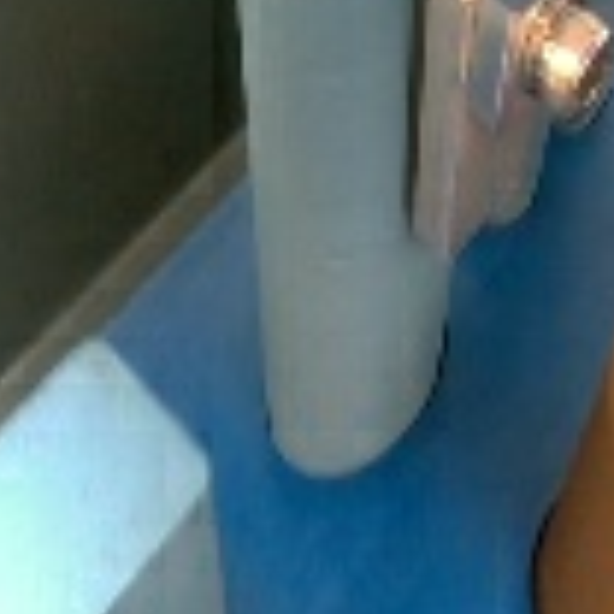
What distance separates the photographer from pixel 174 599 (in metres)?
0.13

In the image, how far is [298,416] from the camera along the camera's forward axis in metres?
0.17

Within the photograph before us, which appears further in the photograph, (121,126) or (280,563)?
(121,126)

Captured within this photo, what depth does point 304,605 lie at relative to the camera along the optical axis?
0.556 ft

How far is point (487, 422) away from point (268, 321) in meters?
0.05

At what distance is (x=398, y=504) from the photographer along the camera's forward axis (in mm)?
179

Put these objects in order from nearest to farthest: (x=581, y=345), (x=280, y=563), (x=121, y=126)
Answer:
(x=280, y=563), (x=581, y=345), (x=121, y=126)

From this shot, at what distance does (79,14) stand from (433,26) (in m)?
0.15

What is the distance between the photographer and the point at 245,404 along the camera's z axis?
188 mm

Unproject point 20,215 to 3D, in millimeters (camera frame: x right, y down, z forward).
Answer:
(-74, -18, 240)

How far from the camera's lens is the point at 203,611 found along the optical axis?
5.49 inches

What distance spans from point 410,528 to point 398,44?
0.08 m

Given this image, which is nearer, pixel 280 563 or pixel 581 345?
pixel 280 563

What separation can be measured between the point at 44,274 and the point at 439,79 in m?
0.16

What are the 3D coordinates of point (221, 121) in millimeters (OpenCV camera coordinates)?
(-26, -43, 283)

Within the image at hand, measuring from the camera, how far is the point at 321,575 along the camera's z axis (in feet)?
0.56

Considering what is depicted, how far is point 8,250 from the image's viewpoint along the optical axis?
0.24 m

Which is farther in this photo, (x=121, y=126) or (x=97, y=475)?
(x=121, y=126)

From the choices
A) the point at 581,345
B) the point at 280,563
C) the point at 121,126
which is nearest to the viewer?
the point at 280,563

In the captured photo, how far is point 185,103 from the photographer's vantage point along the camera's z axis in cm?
27.1

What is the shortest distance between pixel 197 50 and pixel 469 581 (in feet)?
0.49

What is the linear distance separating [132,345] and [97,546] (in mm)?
77

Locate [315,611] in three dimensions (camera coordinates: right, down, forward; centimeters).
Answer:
(0.2, 4.2, 16.9)
